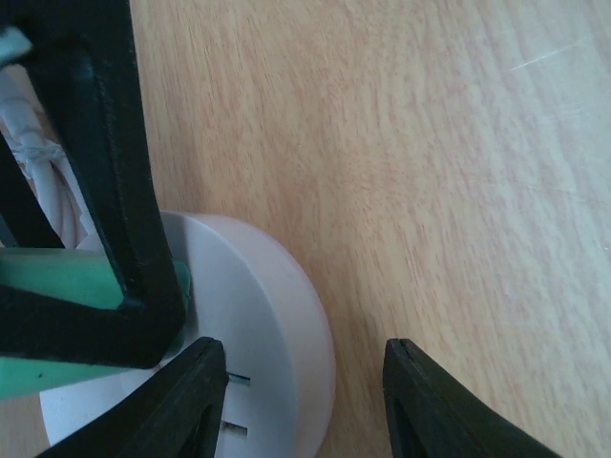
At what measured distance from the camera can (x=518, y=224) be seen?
0.11m

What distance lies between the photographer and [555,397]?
0.11m

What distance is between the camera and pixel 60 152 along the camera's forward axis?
0.17m

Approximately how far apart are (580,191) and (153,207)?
0.379 feet

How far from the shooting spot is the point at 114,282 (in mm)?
82

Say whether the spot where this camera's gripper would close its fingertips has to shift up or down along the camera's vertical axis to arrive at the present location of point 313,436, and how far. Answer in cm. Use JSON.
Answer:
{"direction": "down", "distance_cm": 2.5}

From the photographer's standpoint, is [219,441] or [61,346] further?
[219,441]

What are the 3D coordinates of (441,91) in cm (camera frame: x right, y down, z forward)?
(4.5, -4.4, 12.1)

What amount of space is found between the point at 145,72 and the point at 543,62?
5.87 inches

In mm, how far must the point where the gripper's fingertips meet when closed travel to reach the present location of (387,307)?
38

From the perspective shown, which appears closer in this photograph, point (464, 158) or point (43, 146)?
point (464, 158)

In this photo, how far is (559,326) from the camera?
106 mm

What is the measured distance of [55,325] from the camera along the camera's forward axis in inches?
2.39

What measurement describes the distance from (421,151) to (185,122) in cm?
9.3

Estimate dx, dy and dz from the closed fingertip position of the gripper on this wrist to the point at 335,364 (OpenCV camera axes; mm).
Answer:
(10, 11, 25)

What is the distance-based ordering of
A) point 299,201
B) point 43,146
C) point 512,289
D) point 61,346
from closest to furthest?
point 61,346, point 512,289, point 299,201, point 43,146

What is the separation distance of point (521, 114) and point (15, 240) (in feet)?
0.49

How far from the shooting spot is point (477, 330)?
0.11 meters

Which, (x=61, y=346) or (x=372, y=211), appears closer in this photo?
(x=61, y=346)

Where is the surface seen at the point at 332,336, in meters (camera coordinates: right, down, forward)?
(0.010, 0.037, 0.126)

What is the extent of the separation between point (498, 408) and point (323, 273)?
66mm

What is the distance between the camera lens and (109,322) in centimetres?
7.0

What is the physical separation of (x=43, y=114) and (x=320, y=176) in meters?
0.14

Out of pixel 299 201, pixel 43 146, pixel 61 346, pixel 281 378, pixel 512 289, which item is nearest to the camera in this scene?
pixel 61 346

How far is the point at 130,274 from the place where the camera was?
7.5cm

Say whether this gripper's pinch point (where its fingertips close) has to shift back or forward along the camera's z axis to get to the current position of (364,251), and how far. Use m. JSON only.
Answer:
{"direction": "forward", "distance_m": 0.030}

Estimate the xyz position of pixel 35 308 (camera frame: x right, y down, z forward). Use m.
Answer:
(-0.041, 0.013, 0.058)
